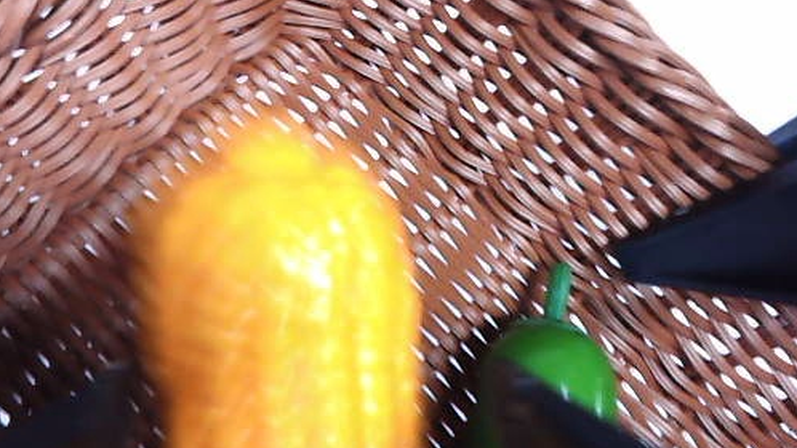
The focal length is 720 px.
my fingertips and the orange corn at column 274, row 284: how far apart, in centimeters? Looks like 3.0cm.
